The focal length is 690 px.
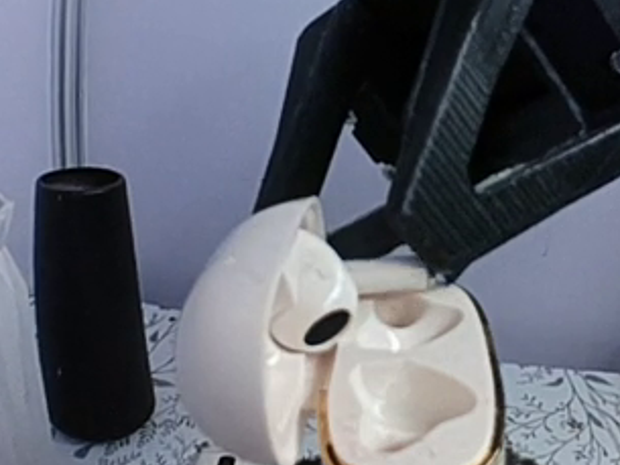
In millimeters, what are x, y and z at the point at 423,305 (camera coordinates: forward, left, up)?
(106, -17, -11)

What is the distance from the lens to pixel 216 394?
0.073 meters

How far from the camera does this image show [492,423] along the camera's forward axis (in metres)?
0.077

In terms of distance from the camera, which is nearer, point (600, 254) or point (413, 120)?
point (413, 120)

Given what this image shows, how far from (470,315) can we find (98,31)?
2.604ft

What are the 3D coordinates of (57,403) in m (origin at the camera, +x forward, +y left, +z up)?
(0.542, 0.209, -0.143)

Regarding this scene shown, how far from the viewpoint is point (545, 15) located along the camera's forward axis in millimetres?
129

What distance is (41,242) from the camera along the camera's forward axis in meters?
0.508

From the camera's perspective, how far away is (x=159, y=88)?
791mm

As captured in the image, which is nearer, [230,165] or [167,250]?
[230,165]

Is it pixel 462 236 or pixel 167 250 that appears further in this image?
pixel 167 250

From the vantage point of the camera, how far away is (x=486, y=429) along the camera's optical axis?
7.6cm

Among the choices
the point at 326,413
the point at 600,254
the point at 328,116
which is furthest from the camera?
the point at 600,254

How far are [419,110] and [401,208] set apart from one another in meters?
0.018

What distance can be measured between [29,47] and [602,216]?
0.669 metres

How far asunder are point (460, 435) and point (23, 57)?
781 millimetres

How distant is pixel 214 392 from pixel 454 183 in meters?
0.054

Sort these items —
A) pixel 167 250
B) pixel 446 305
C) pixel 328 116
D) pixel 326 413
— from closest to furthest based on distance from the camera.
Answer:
pixel 326 413 → pixel 446 305 → pixel 328 116 → pixel 167 250

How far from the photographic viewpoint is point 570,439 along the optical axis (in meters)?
0.563

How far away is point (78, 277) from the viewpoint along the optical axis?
1.671 feet

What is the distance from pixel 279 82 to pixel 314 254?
670 millimetres

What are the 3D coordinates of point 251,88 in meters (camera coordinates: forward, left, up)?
(0.755, 0.067, 0.158)

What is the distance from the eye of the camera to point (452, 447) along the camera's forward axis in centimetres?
7.4
